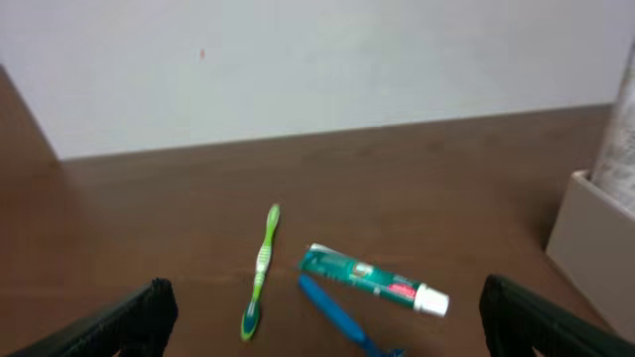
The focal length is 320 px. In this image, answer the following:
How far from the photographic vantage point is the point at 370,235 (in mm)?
358

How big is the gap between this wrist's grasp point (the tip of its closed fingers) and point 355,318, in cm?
19.8

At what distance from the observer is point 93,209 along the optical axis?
47.0 centimetres

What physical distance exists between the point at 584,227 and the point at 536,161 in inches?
9.25

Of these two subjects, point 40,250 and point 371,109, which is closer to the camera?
point 40,250

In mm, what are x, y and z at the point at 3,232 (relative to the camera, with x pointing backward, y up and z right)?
(-445, -75, -441)

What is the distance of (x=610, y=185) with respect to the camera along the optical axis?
228 millimetres

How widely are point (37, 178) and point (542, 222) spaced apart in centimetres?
79.4

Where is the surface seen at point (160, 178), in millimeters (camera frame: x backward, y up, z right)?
(-529, 2, -263)

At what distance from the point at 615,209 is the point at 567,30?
448 mm

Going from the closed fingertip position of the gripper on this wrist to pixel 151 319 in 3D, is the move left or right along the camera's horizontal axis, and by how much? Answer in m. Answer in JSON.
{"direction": "left", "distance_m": 0.043}

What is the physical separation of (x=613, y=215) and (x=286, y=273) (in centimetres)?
26.8

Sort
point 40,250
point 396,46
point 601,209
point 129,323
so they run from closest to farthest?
point 129,323 → point 601,209 → point 40,250 → point 396,46

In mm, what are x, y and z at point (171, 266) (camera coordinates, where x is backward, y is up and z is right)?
(-350, -95, -163)

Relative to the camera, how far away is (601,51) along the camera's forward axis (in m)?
0.54

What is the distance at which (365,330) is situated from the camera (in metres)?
0.26

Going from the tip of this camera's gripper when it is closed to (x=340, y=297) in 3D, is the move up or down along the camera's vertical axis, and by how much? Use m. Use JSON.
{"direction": "down", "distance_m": 0.074}

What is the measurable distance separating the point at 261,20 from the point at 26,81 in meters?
0.43

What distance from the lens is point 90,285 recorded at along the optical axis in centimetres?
33.9

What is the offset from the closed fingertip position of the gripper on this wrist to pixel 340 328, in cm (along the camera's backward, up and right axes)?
(-15.7, -8.4, 1.7)

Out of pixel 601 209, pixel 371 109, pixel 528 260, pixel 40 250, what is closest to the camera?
pixel 601 209

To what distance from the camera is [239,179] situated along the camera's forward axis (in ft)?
1.63

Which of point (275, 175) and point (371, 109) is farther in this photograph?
point (371, 109)

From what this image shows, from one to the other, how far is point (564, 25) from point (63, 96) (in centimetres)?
86.1

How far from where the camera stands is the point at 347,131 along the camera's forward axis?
608 millimetres

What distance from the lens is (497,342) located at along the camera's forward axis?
8.6cm

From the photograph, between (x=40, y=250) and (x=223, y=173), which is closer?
(x=40, y=250)
